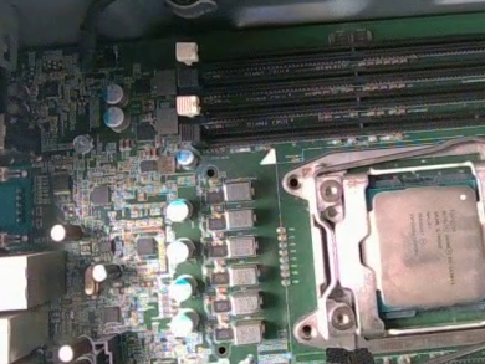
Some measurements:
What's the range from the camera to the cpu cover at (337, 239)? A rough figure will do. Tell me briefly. The cpu cover at (337, 239) appears at a camera distance of 182 mm.
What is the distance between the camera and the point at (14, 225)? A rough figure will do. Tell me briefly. In this image, the depth of the point at (14, 225) is roughly 195 mm.
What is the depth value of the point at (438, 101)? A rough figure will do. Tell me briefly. Relative to the camera, the point at (438, 101) sits at a depth of 186 mm.
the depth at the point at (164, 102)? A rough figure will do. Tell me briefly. In camera coordinates, the point at (164, 102) has a depth of 196 mm.
